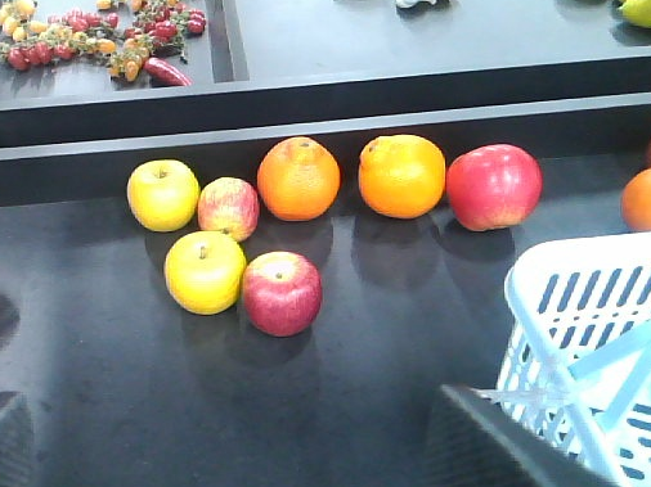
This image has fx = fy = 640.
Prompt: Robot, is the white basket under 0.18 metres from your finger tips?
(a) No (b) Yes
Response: a

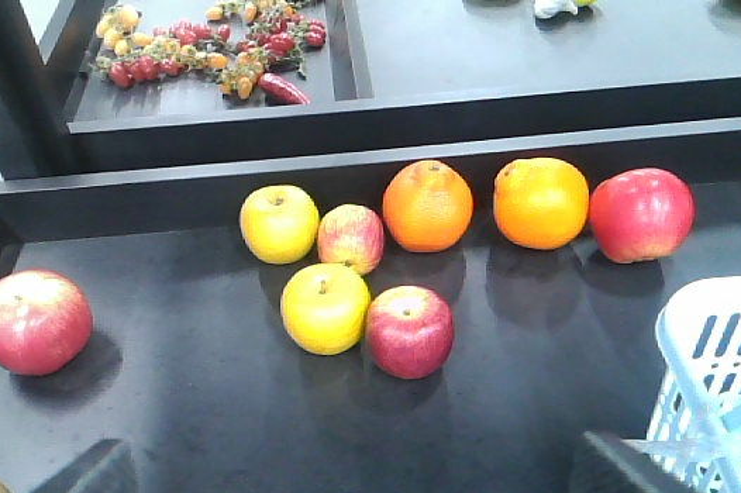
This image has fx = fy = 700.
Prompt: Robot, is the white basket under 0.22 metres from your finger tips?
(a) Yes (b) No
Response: b

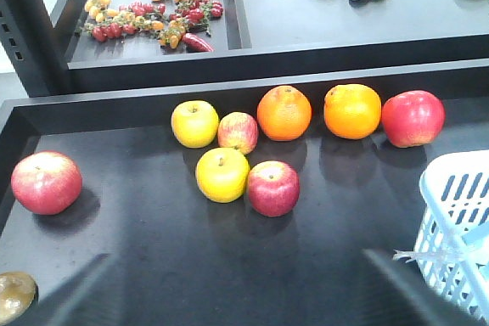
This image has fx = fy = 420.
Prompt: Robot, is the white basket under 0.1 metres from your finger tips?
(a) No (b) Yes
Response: a

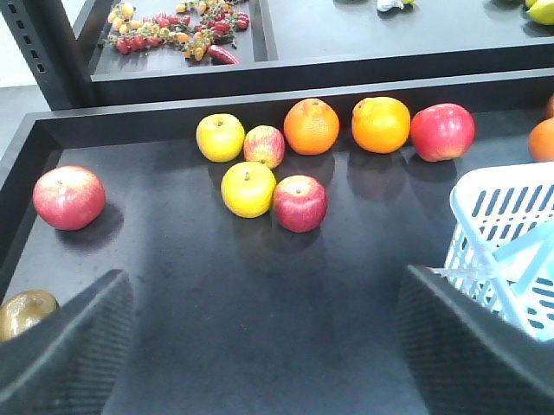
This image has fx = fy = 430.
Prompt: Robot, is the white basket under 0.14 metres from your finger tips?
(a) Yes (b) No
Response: b

